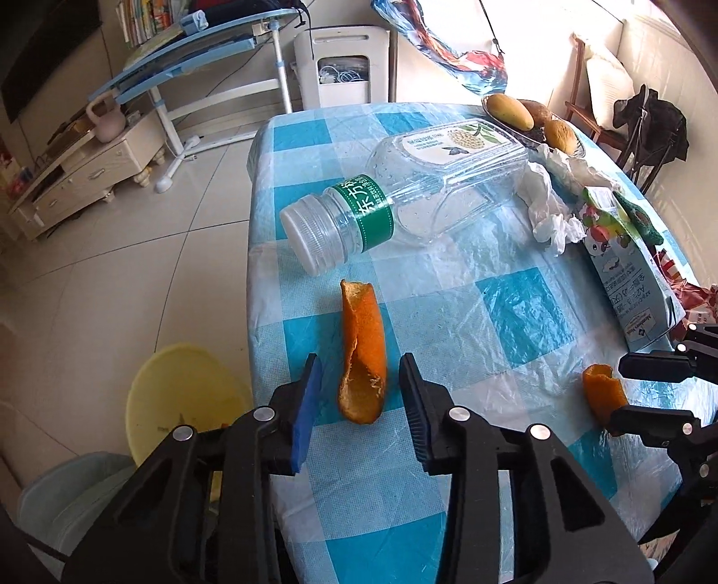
How far is the long peel at column 364, row 355 from where the picture was taken?
Approx. 11.1 centimetres
How far is the checked desk at column 516, row 310 from where the picture was taken?
Approx. 14.3 centimetres
How far is point column 449, row 215 from where the picture was taken?
Approx. 15.0 centimetres
How far is point column 191, row 306 from where the picture was taken?
Approx. 63.9 centimetres
How far is point column 428, row 318 from where the picture was taken?
Approx. 14.3 centimetres
How far is point column 334, row 476 from where the picture was taken?
Approx. 10.2 centimetres
